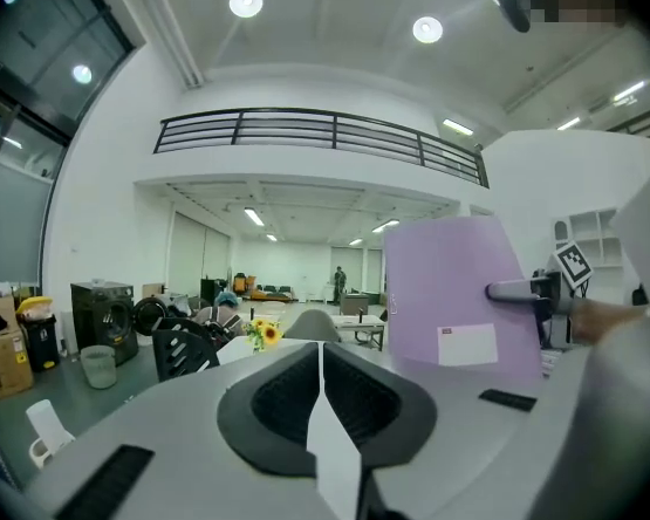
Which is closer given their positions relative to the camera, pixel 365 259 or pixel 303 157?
pixel 303 157

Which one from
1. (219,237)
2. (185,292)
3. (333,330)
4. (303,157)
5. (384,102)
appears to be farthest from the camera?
(219,237)

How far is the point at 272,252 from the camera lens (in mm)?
5598

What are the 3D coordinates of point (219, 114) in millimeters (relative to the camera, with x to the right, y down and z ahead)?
(-1700, -2385, 2104)

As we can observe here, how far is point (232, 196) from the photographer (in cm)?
324.2

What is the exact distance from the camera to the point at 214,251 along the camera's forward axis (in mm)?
5014

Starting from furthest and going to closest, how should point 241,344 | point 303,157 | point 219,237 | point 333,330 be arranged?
point 219,237 → point 303,157 → point 333,330 → point 241,344

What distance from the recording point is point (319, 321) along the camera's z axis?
1480 millimetres

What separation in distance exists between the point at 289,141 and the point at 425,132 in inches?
99.95

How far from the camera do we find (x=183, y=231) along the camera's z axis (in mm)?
3406

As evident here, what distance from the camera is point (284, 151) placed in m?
2.067

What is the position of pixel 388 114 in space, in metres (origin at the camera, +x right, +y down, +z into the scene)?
(1.159, -2.617, 2.549)

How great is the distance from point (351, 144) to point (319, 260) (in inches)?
151.41

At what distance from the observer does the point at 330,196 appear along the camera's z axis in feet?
10.679

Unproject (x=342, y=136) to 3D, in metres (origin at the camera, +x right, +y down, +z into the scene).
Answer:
(0.283, -1.907, 2.390)

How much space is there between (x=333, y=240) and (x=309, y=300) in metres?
2.084

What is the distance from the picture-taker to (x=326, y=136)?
7.705 feet

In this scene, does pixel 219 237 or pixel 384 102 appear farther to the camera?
pixel 219 237

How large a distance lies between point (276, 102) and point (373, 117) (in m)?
1.647

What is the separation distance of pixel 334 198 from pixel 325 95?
6.292 feet

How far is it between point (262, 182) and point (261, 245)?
316.4cm

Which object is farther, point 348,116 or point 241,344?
point 348,116

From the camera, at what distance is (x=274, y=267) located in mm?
5585
